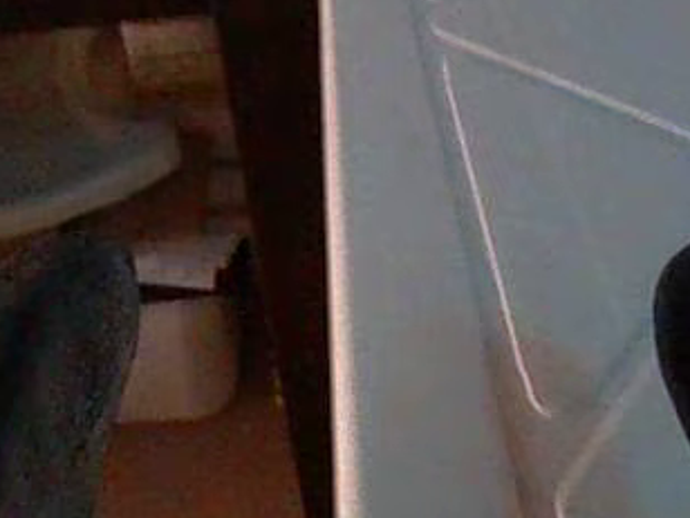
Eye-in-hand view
Pixel (x=561, y=133) and pixel (x=411, y=368): which is further from the camera? Answer: pixel (x=561, y=133)
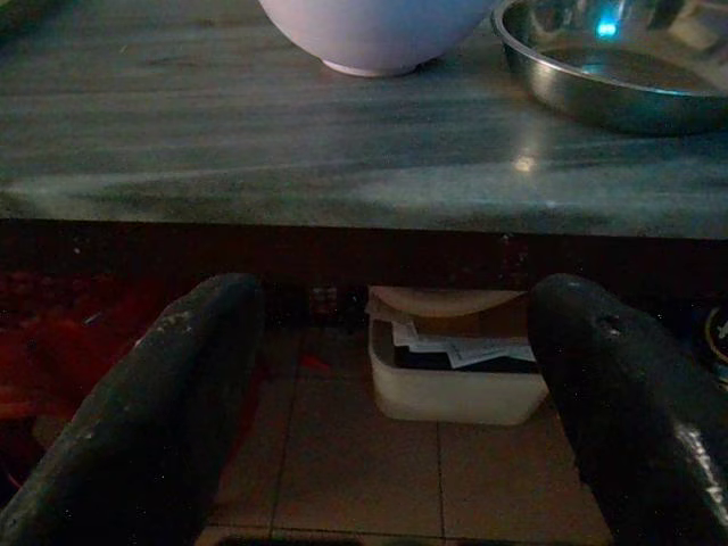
Pixel (x=421, y=48) and pixel (x=611, y=226): which is further from the camera? Answer: pixel (x=421, y=48)
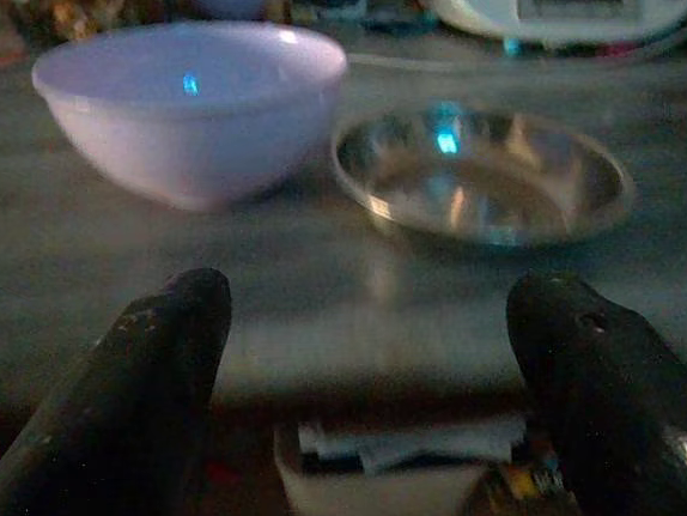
Pixel (x=125, y=237) and pixel (x=484, y=491): which is further from the camera? Answer: pixel (x=484, y=491)
